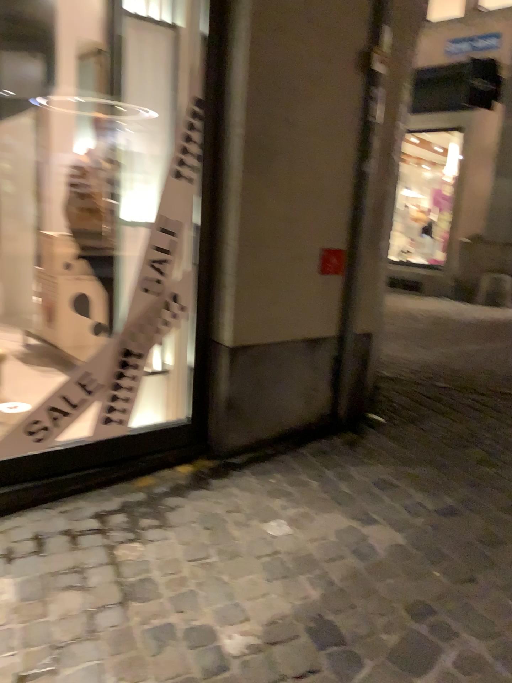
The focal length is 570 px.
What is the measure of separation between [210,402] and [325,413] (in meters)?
0.69

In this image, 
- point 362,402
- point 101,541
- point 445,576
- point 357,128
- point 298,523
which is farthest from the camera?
point 362,402

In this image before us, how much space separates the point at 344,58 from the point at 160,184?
103 cm

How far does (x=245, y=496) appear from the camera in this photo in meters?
2.23

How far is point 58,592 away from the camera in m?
1.70

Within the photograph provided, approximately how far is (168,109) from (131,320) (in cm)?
84

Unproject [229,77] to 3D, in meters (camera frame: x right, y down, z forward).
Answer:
(-0.10, -1.00, 2.21)

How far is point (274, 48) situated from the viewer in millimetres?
2299

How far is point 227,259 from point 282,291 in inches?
13.8

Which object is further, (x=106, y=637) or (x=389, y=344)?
(x=389, y=344)

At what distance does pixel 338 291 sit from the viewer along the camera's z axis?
282cm

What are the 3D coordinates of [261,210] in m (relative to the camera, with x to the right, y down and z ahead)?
(0.03, -0.53, 2.44)

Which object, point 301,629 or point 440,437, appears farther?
point 440,437

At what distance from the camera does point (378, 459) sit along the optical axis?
8.22 feet

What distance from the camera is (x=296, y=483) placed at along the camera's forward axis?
233 cm

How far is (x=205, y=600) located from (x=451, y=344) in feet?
10.7

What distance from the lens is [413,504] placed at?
2.16 meters

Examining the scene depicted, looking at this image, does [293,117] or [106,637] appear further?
[293,117]

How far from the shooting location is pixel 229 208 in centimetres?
233

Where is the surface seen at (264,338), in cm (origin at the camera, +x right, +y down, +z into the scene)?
(4, 2, 260)

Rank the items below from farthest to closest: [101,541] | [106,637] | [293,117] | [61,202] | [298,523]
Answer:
1. [61,202]
2. [293,117]
3. [298,523]
4. [101,541]
5. [106,637]

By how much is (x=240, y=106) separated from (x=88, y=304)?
242 cm

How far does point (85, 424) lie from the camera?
2.29m
